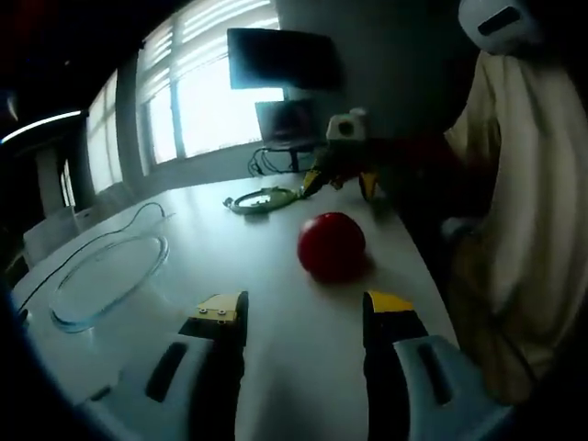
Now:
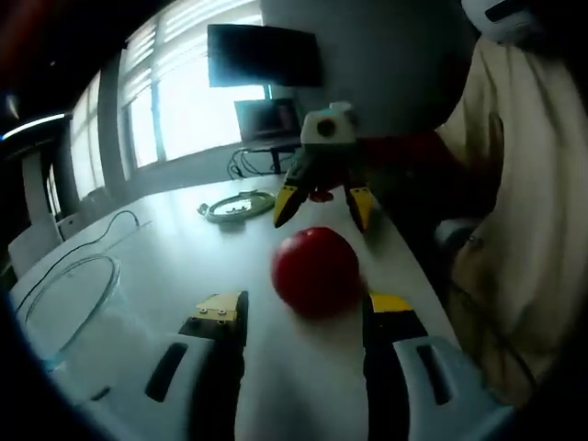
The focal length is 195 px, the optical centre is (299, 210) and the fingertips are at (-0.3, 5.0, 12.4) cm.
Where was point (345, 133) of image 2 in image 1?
[360, 133]
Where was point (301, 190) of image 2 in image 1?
[324, 175]
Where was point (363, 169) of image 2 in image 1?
[374, 166]
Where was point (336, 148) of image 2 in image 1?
[353, 144]
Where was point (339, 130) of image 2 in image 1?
[355, 130]
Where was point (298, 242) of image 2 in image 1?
[317, 223]
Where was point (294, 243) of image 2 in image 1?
[314, 223]
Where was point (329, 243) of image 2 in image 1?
[342, 223]
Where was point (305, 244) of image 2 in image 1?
[324, 225]
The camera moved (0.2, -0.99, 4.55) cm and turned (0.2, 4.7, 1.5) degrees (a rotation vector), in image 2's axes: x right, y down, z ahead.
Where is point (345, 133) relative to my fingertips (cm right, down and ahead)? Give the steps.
Match in image 1: (360, 133)
Lens distortion: small
Corrected for the turn = (360, 133) rotated by (-0.2, -4.7, -1.5) degrees = (341, 134)
Disparity in x = 341 − 345 = -4 px, too small to triangulate
Estimated depth ≈ 23.2 cm
Right of the camera ≈ 6.0 cm
Down from the camera ≈ -9.9 cm
From the fingertips = (right, down, depth) − fingertips = (6.0, -9.9, 23.2) − (-0.3, 5.0, 12.4) = (6.3, -14.9, 10.8) cm
Between the fingers? no
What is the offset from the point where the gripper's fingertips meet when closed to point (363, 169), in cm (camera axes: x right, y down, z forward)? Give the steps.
Match in image 1: (374, 166)
Lens distortion: too large to triangulate
Estimated depth ≈ 23.5 cm
Right of the camera ≈ 8.2 cm
Down from the camera ≈ -5.2 cm
From the fingertips = (right, down, depth) − fingertips = (8.2, -5.2, 23.5) − (-0.3, 5.0, 12.4) = (8.5, -10.2, 11.1) cm
Between the fingers? no
